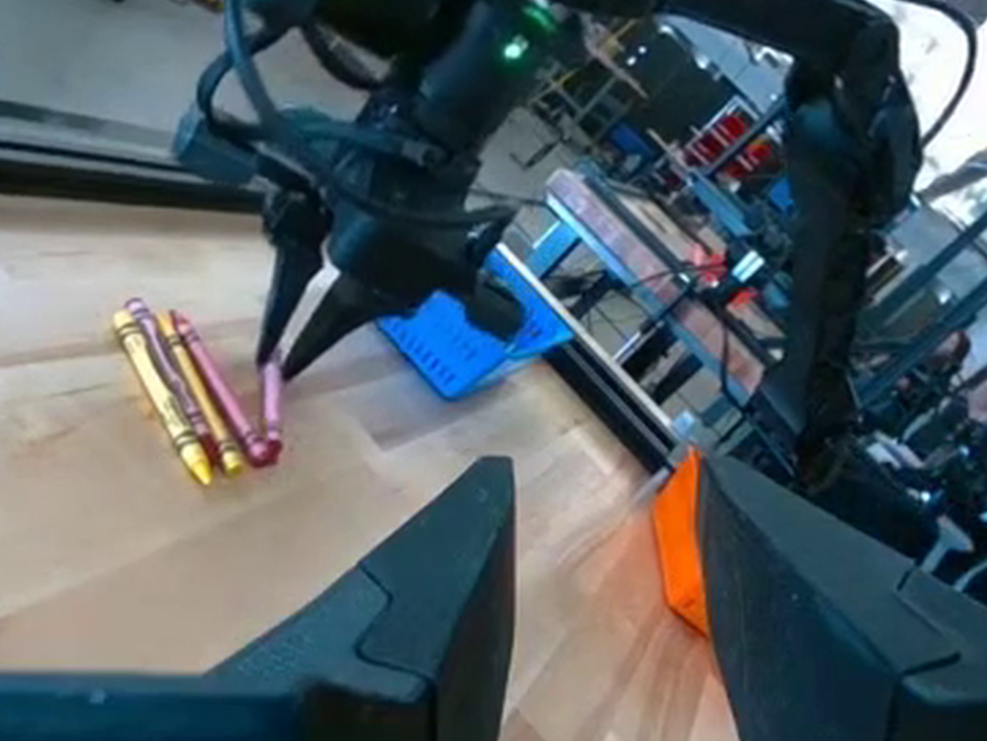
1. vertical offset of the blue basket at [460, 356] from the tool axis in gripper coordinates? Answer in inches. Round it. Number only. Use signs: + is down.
5
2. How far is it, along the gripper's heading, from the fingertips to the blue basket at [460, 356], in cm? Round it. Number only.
42
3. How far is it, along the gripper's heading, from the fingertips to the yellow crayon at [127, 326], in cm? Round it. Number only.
27
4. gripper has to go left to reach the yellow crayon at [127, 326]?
Yes.
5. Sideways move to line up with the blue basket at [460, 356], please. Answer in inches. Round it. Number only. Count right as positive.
-2
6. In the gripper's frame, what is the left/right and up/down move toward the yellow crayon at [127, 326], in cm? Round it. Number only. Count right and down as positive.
(-19, 7)
